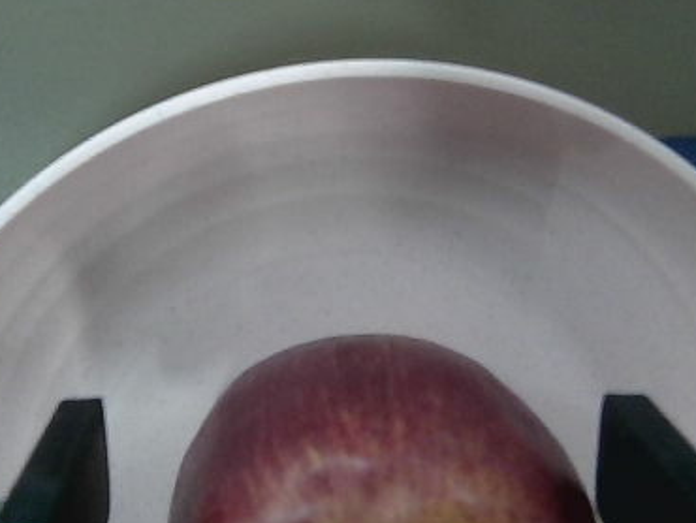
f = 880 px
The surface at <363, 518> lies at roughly 13.0 cm from the camera.
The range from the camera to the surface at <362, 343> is 15.8 cm.
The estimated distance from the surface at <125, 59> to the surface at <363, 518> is 10.2 cm.
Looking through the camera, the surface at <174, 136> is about 15.6 cm away.
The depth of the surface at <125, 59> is 17.4 cm.
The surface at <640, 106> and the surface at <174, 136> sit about 10.1 cm from each other.
